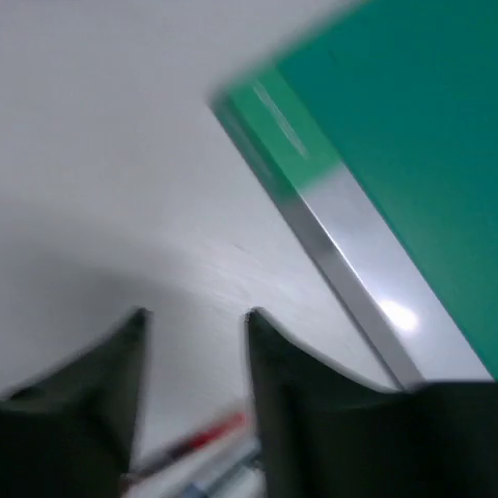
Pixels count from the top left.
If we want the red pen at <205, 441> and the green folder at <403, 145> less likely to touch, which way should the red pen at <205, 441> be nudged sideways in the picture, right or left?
Left
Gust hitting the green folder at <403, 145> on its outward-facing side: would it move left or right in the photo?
Left
